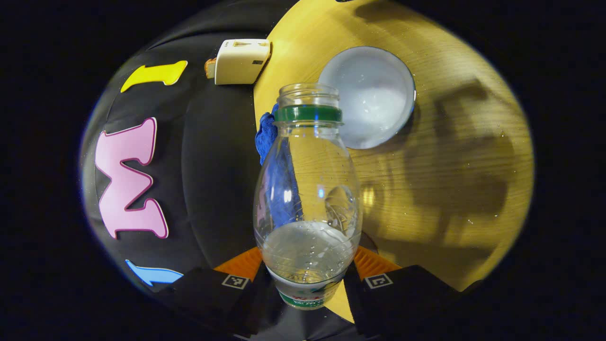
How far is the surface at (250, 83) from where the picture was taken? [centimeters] 43.8 centimeters
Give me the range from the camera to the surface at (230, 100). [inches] 14.9 inches
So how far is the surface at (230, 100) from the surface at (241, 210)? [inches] 14.5 inches
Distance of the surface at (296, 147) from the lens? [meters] 0.076 meters
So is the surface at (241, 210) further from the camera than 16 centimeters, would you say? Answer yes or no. yes
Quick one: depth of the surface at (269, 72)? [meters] 0.316 meters
